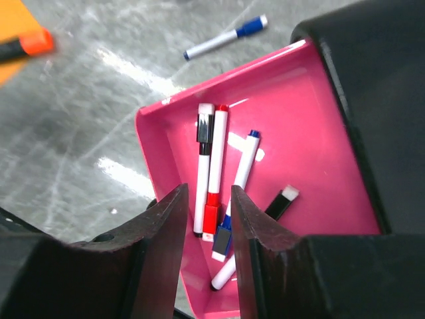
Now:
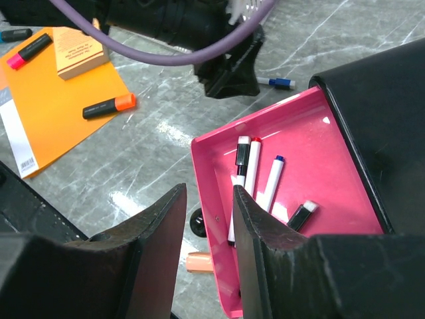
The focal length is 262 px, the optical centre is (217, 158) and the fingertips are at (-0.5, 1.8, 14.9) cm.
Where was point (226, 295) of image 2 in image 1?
[195, 288]
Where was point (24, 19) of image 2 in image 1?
out of view
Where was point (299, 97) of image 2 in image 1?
[280, 56]
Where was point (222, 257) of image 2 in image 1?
[188, 249]
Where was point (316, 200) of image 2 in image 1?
[297, 185]
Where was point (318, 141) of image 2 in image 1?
[300, 111]
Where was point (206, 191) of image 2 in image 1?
[160, 173]
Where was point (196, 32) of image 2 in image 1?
out of view
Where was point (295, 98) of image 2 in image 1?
[275, 57]
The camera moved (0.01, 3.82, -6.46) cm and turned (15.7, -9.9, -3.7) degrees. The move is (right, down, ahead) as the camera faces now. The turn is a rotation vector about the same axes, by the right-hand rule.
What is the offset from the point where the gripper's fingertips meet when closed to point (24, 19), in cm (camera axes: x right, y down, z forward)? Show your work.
In image 1: out of view, so can't triangulate
Depth by eye ≈ 21.6 cm
Right of the camera ≈ -16.2 cm
Down from the camera ≈ -11.6 cm
From the fingertips = (right, down, depth) - fingertips = (-16.2, -11.6, 21.6) - (-0.5, 1.8, 14.9) = (-15.7, -13.4, 6.7) cm
Between the fingers? no
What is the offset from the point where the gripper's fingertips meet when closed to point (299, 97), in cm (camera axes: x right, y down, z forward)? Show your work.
In image 1: (280, 56)
Lens distortion: small
Without the rotation = (280, 56) rotated by (-15.7, 9.9, 3.7) degrees = (329, 135)
Disparity in y = 135 - 97 = 38 px
Pixels from centre = 135 - 158 = -23 px
Depth = (focal length · move down - pixels from centre · move ahead) / disparity = (262 · 3.82 - (-23) · (-6.46)) / 38 = (1000.84 - 148.58) / 38 = 852.26 / 38 = 22.4 cm
Right of the camera = (x - centre x) · depth / focal length = (299 - 217) · 22.4 / 262 = 7.0 cm
Down from the camera = (y - centre y) · depth / focal length = (97 - 158) · 22.4 / 262 = -5.2 cm
From the fingertips = (right, down, depth) - fingertips = (7.0, -5.2, 22.4) - (-0.5, 1.8, 14.9) = (7.5, -7.0, 7.5) cm
Between the fingers? no
